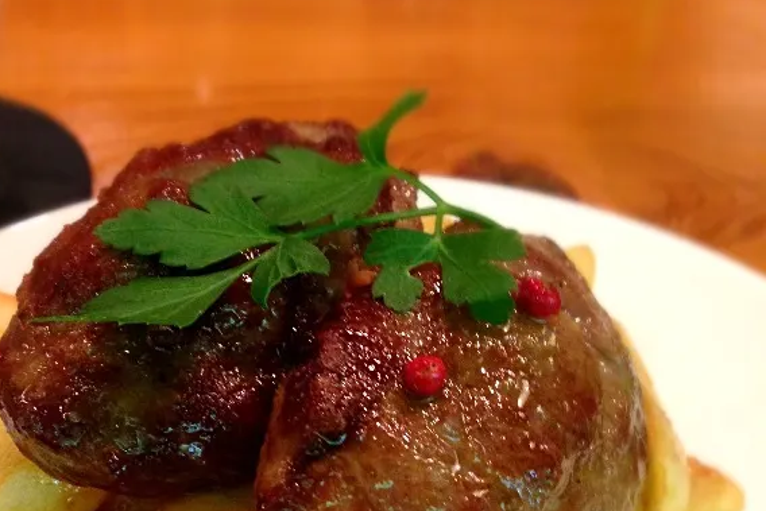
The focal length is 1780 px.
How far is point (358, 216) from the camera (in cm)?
30.7
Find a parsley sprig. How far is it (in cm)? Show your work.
Position in the image: (287, 233)
Endpoints: (45, 318), (514, 233)
Size in the image = √((514 − 45)² + (318 − 233)²) = 477 px
Physical size ≈ 7.9 cm
Distance = focal length × physical size ÷ size in the image = 1780 × 7.9 ÷ 477 = 29.5 cm
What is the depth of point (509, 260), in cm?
29.2
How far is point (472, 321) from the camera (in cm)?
28.5
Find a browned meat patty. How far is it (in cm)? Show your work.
Position in the image: (161, 371)
Endpoints: (51, 472), (343, 124)
Size in the image = √((343 − 51)² + (472 − 124)²) = 454 px
Physical size ≈ 7.6 cm
Distance = focal length × physical size ÷ size in the image = 1780 × 7.6 ÷ 454 = 29.8 cm
